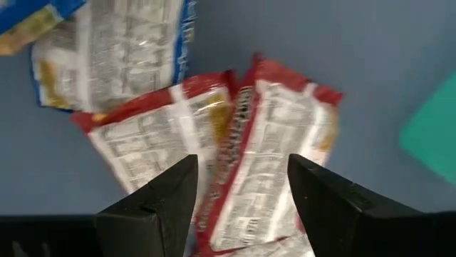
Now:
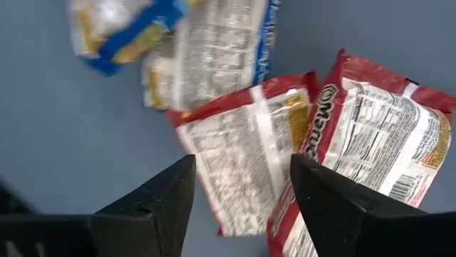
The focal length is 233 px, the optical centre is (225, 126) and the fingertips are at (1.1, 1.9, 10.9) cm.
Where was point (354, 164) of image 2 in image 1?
[268, 157]
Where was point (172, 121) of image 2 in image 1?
[82, 125]
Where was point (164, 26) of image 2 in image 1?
[57, 13]
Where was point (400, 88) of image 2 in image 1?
[303, 87]
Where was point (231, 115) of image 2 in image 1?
[151, 117]
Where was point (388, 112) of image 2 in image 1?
[294, 111]
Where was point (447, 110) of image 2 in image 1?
[334, 104]
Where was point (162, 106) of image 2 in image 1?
[66, 105]
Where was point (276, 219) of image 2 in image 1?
[203, 214]
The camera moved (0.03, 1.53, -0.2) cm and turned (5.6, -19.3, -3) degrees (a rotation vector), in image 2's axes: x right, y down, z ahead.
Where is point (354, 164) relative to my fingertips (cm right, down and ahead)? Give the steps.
Same point in image 1: (268, 157)
Lens distortion: small
Corrected for the turn = (268, 157) rotated by (-5.6, 19.3, 3) degrees = (357, 191)
Disparity in y = 191 − 164 = 27 px
Pixels from centre = 191 − 126 = 65 px
Depth = (focal length × move down − pixels from centre × move ahead) / disparity = (233 × 1.53 − 65 × (-0.2)) / 27 = (356.49 − (-13)) / 27 = 369.49 / 27 = 13.7 cm
Right of the camera = (x − centre x) × depth / focal length = (354 − 225) × 13.7 / 233 = 7.6 cm
Down from the camera = (y − centre y) × depth / focal length = (164 − 126) × 13.7 / 233 = 2.2 cm
Offset = (right, down, depth) − fingertips = (7.6, 2.2, 13.7) − (1.1, 1.9, 10.9) = (6.5, 0.3, 2.8) cm
Between the fingers? no
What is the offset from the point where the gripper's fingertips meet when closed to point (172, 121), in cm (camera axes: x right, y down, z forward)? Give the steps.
Same point in image 1: (82, 125)
Lens distortion: small
Corrected for the turn = (82, 125) rotated by (-5.6, 19.3, 3) degrees = (174, 142)
Disparity in y = 142 − 121 = 21 px
Pixels from centre = 142 − 126 = 16 px
Depth = (focal length × move down − pixels from centre × move ahead) / disparity = (233 × 1.53 − 16 × (-0.2)) / 21 = (356.49 − (-3.2)) / 21 = 359.69 / 21 = 17.1 cm
Right of the camera = (x − centre x) × depth / focal length = (172 − 225) × 17.1 / 233 = -3.9 cm
Down from the camera = (y − centre y) × depth / focal length = (121 − 126) × 17.1 / 233 = -0.4 cm
Offset = (right, down, depth) − fingertips = (-3.9, -0.4, 17.1) − (1.1, 1.9, 10.9) = (-5.0, -2.3, 6.2) cm
Between the fingers? no
